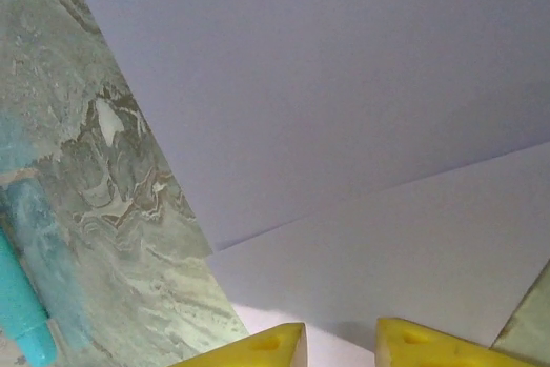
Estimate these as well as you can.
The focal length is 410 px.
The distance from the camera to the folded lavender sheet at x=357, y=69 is 7.7 centimeters.
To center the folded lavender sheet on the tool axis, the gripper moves 0.3 centimeters to the right and 5.9 centimeters up.
